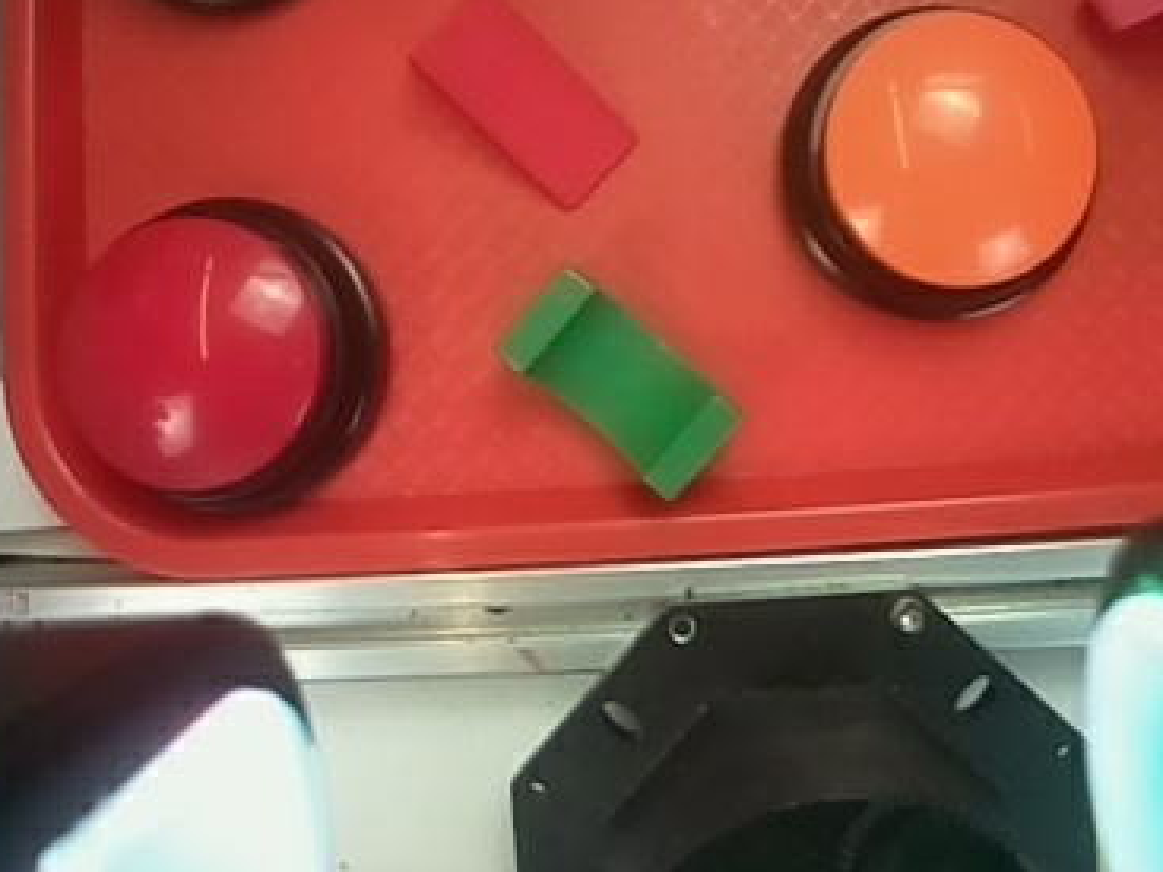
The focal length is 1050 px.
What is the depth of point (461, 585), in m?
0.291
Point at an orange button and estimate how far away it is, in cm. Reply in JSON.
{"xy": [955, 153], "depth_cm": 26.9}
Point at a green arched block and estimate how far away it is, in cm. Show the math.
Location: (616, 378)
Endpoints: (534, 307), (711, 462)
Apparent span = √((711 - 534)² + (462 - 307)²) = 235 px
Real span ≈ 6.3 cm
Depth = focal length × real span / apparent span = 1050 × 6.3 / 235 = 28.1 cm
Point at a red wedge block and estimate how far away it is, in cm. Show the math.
Location: (521, 96)
Endpoints: (446, 19), (605, 179)
Apparent span = √((605 - 446)² + (179 - 19)²) = 226 px
Real span ≈ 6.5 cm
Depth = focal length × real span / apparent span = 1050 × 6.5 / 226 = 30.2 cm
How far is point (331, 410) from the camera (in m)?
0.273
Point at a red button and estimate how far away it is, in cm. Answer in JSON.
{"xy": [213, 347], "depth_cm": 25.9}
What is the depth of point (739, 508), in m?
0.289
